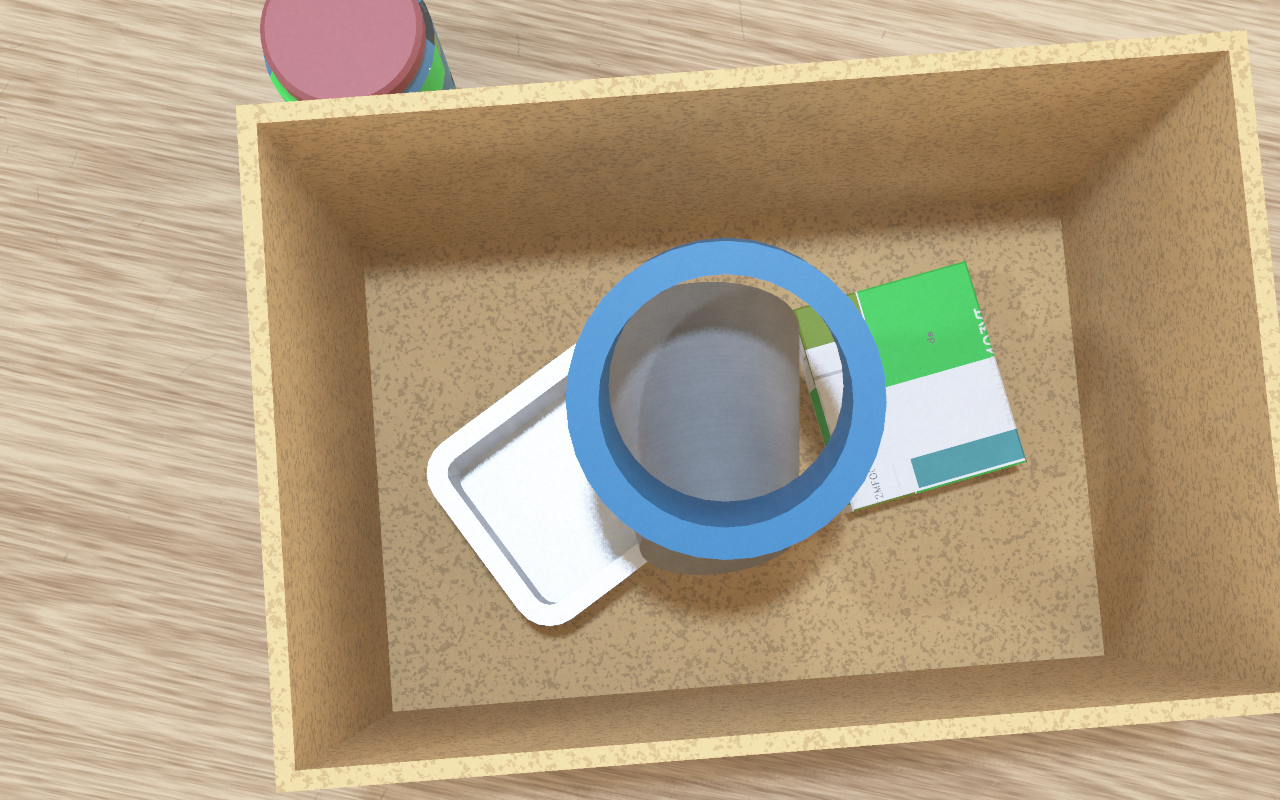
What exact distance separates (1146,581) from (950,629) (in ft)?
0.31

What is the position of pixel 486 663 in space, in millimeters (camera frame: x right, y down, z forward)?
(-62, 106, 742)

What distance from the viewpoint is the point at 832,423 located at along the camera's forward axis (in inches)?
28.44

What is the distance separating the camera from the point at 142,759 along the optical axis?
0.74 meters

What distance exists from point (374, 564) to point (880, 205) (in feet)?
0.82

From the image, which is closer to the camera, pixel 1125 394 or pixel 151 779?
pixel 1125 394

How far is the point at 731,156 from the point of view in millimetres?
635

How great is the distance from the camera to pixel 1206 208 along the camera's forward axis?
1.889 ft

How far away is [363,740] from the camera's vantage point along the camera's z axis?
2.000ft

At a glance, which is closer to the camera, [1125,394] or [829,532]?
[1125,394]

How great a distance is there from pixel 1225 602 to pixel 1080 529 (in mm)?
162

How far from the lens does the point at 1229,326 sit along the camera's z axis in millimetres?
563

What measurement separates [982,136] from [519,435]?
228 millimetres

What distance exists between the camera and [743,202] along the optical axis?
71.8 centimetres

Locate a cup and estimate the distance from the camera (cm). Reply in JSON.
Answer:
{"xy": [710, 400], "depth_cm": 61.3}

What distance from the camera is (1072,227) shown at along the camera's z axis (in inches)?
29.20

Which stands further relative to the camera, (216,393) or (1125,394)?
(216,393)

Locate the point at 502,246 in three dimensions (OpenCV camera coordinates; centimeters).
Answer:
(-5.7, -6.3, 75.7)
